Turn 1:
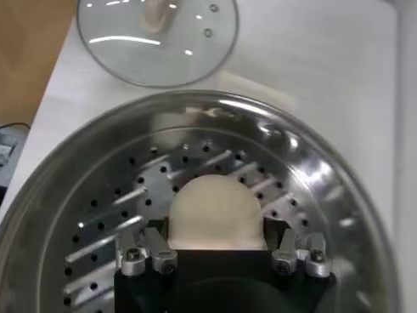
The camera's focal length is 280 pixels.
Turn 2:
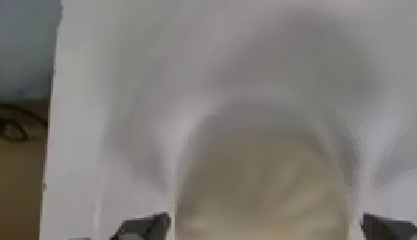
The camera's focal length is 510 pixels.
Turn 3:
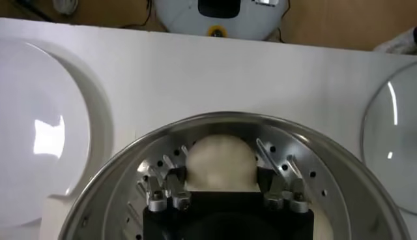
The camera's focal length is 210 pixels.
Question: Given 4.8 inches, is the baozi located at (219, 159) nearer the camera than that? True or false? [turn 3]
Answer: false

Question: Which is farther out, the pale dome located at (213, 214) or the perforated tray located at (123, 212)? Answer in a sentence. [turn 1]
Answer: The perforated tray is the farther one.

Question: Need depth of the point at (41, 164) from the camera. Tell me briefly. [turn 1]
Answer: About 7.8 inches.

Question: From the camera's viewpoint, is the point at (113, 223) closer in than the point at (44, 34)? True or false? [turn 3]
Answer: true

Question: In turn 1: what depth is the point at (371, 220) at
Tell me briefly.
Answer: 8.5 inches.

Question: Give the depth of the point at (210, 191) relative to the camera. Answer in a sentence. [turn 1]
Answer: It's about 8.9 inches away.

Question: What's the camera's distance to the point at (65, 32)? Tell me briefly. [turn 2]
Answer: Estimated at 10.9 inches.

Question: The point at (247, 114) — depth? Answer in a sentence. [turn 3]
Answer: Its depth is about 6.6 inches.

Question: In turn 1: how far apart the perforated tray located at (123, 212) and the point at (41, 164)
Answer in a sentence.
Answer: I get 3.6 inches.

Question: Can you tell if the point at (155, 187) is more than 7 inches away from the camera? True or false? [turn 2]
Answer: true

